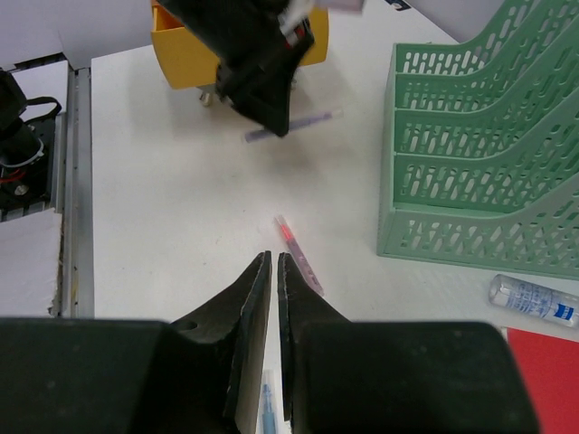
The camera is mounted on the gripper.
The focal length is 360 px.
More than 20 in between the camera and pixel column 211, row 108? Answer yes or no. yes
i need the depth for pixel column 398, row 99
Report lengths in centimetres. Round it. ~52 cm
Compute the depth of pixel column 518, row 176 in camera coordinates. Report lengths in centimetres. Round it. ~39 cm
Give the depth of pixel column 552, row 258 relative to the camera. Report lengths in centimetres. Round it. ~36 cm
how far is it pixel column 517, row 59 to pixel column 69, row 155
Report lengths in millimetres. ~675 mm
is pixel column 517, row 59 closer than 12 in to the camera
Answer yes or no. no
